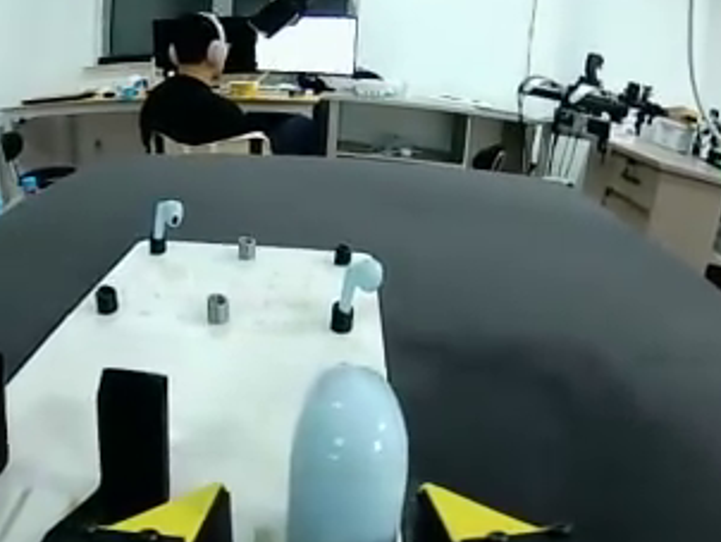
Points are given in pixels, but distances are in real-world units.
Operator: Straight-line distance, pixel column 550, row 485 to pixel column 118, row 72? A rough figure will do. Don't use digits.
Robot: ten feet
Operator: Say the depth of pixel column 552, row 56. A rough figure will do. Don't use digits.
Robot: eight feet
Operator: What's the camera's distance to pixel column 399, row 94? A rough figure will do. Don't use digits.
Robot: seven feet
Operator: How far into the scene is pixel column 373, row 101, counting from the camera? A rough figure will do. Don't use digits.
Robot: seven feet
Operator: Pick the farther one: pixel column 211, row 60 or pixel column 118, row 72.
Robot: pixel column 118, row 72
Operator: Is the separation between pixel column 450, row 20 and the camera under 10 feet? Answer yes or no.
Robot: yes
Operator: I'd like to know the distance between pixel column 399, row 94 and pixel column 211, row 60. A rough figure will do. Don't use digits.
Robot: three feet
